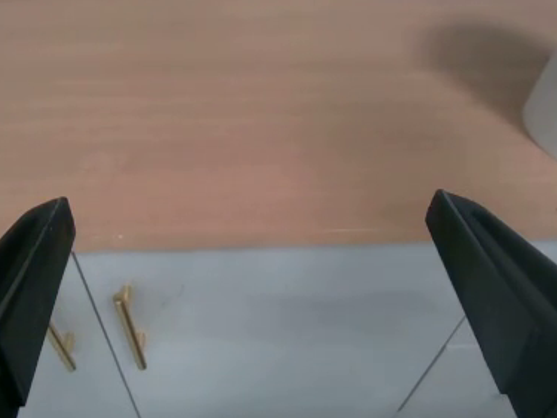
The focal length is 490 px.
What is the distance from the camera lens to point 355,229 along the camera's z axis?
0.413 metres

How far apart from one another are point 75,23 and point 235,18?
0.722ft

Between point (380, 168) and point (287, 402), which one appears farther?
point (287, 402)

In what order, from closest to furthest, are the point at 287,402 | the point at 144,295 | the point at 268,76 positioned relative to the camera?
the point at 144,295, the point at 268,76, the point at 287,402

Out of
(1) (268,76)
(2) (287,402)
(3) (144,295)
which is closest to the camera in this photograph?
(3) (144,295)

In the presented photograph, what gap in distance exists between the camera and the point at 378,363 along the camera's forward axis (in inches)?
26.00

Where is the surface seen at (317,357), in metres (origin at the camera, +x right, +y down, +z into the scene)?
(0.049, 0.194, 0.631)

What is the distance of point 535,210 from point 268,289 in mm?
248

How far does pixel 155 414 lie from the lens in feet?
2.512

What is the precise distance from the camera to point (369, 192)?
1.465 ft

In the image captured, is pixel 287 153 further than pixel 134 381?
No

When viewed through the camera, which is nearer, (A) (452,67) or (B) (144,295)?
(B) (144,295)

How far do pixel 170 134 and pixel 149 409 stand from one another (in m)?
0.488

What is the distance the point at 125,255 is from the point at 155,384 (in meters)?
0.333

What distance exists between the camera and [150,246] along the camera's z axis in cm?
38.6

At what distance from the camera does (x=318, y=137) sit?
0.499 meters

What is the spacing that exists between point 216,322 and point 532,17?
2.029ft

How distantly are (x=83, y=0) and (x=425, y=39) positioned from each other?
0.485 meters

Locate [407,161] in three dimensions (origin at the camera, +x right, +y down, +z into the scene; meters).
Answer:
(0.122, -0.045, 0.484)

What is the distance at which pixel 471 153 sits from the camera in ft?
1.650

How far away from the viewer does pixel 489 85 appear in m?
0.601

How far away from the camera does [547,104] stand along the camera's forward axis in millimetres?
507

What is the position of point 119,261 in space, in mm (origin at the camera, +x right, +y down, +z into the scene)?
(-141, 46, 415)
